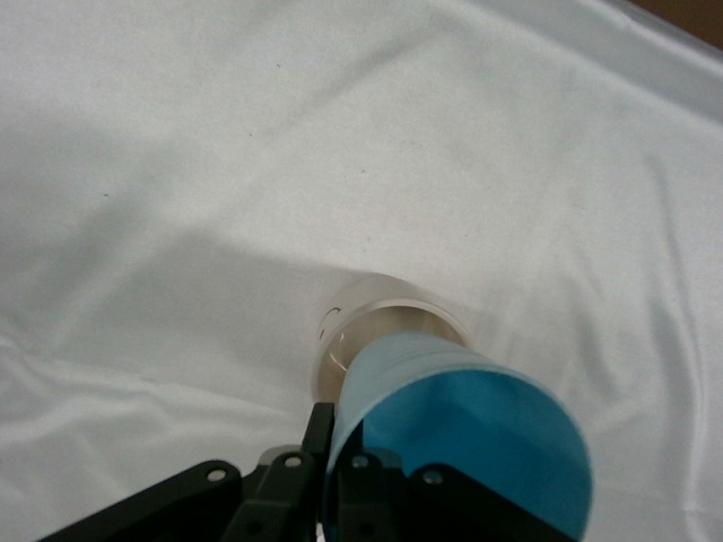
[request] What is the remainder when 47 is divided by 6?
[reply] Five
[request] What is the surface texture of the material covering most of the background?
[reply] It is slightly shiny with soft wrinkles and creases.
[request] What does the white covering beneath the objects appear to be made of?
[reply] Satin-like fabric
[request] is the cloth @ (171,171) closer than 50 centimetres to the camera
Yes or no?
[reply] Yes
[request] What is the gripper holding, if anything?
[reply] The gripper is holding the rim of a blue cup.
